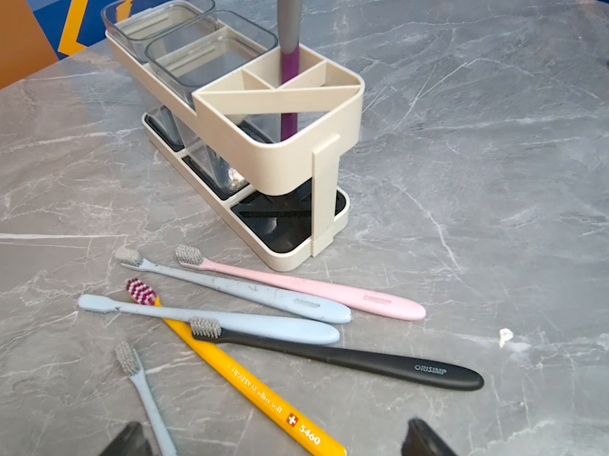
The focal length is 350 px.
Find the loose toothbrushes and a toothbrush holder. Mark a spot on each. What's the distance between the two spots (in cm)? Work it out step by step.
Loose toothbrushes: pixel (248, 323), depth ≈ 24.0 cm
Toothbrush holder: pixel (276, 154), depth ≈ 18.4 cm
Offset in the image plane ≈ 9.7 cm
Depth offset = 24.0 - 18.4 = 5.6 cm
Straight-line distance = √(offset in the image plane² + depth offset²) = √(9.7² + 5.6²) = 11.2 cm
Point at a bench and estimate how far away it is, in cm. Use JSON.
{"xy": [549, 257], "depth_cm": 25.8}
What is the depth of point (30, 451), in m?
0.22
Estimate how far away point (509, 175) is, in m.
0.30
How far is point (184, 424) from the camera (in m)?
0.22
